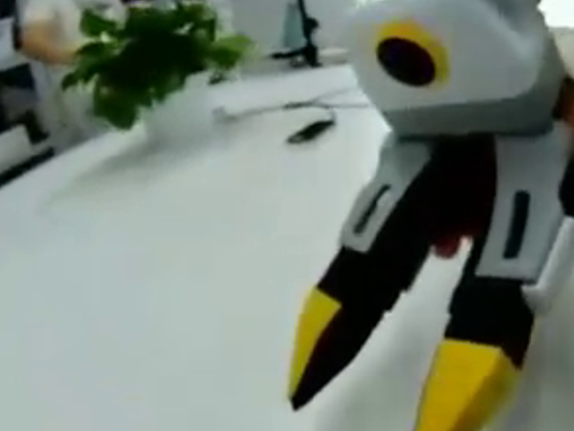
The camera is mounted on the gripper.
Okay, the spot at pixel (553, 277) versus the potted plant near (145, 57): which one's closer to the camera?
spot at pixel (553, 277)
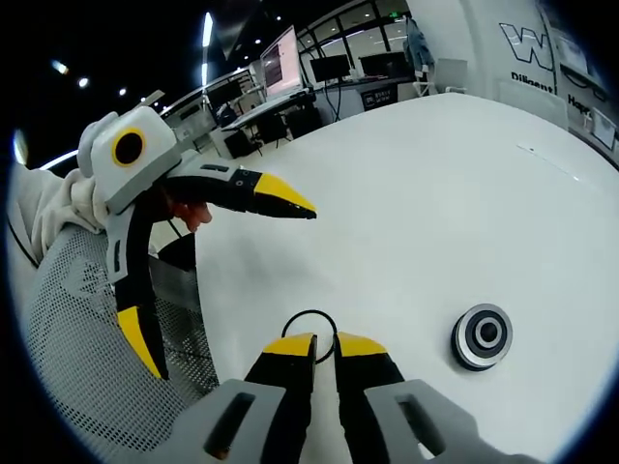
Okay, the spot at pixel (382, 107) versus the spot at pixel (360, 217): which one's closer to the camera?
spot at pixel (360, 217)
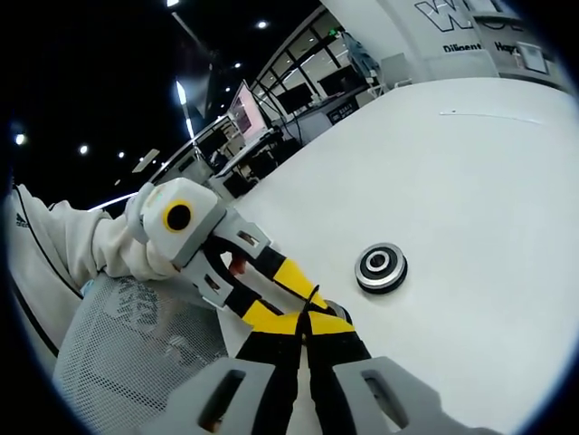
Okay, the spot at pixel (401, 324) versus the spot at pixel (259, 292): which one's closer to the camera?
spot at pixel (401, 324)
